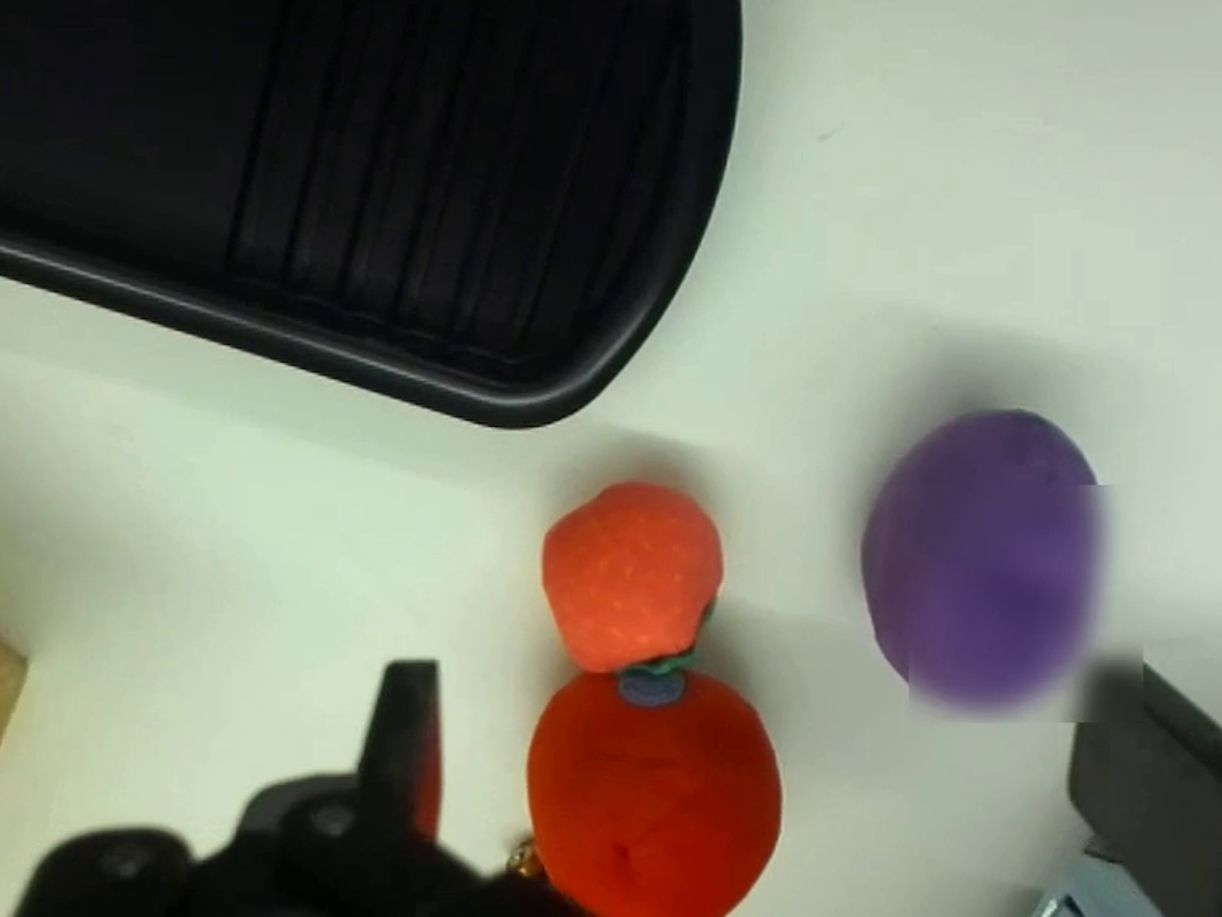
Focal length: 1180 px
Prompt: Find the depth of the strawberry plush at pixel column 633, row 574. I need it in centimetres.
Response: It's about 34.1cm away.

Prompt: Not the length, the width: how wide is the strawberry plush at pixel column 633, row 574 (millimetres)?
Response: I'd say 55mm.

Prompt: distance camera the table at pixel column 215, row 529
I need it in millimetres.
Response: The camera is 392mm from the table at pixel column 215, row 529.

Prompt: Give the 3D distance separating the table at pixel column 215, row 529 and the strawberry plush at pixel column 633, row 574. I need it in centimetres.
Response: My estimate is 14.4cm.

